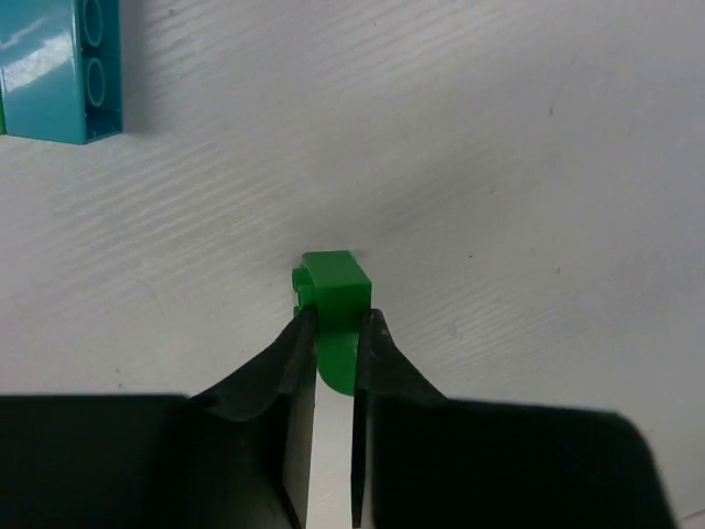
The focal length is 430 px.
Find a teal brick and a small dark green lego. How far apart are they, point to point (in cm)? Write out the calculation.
Teal brick: pixel (61, 66), depth ≈ 10.6 cm
Small dark green lego: pixel (333, 289), depth ≈ 14.0 cm
Offset in the image plane ≈ 8.8 cm
Depth offset = 14.0 - 10.6 = 3.4 cm
Total distance = √(offset in the image plane² + depth offset²) = √(8.8² + 3.4²) = 9.4 cm
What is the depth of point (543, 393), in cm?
21.6
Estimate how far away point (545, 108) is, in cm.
15.9
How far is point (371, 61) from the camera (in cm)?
14.4
